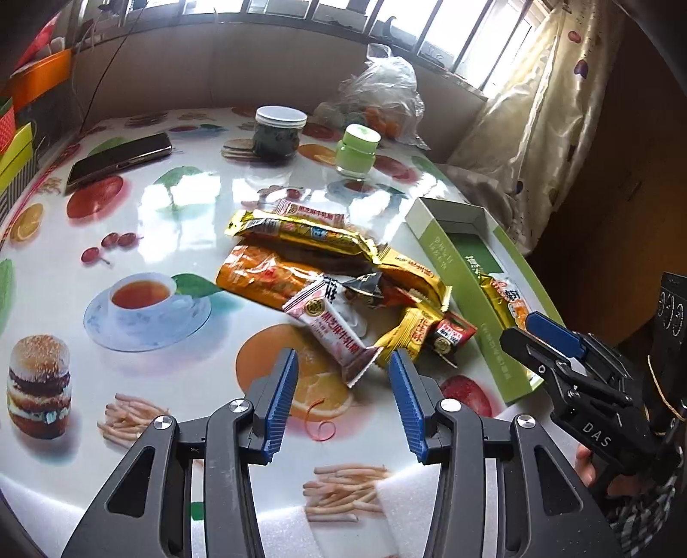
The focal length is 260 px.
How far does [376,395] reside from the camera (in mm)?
175

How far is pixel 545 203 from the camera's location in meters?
0.555

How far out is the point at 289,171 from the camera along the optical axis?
31.1cm

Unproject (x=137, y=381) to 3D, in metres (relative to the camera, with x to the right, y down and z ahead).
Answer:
(-0.132, 0.060, 0.125)

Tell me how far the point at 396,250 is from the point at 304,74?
0.476 metres

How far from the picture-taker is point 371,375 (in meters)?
0.184

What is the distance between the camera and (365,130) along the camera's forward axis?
0.317 meters

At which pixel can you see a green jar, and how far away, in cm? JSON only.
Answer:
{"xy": [357, 150], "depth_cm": 31.4}

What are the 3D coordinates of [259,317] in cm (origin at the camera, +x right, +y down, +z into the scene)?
(-5.9, 2.1, 18.3)

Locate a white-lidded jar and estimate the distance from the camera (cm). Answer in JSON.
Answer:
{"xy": [279, 133], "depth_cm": 29.6}

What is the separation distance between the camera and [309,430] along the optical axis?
0.148 metres

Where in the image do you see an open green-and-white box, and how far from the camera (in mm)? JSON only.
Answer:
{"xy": [447, 262], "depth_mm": 259}

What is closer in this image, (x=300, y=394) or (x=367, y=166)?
(x=300, y=394)

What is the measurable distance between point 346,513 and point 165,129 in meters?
0.534

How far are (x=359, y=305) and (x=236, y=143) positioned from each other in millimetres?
302

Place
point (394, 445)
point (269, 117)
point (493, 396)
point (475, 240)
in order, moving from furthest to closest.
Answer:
point (475, 240), point (269, 117), point (493, 396), point (394, 445)

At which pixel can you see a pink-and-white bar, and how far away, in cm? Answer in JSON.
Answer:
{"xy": [331, 326], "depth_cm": 17.5}

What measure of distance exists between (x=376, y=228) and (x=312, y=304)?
14.5 centimetres

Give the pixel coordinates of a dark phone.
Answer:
[120, 159]

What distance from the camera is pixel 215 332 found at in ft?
0.544

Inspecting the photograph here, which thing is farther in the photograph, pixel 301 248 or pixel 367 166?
pixel 367 166

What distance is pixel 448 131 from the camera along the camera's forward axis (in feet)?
2.145

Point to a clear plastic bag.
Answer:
(382, 99)
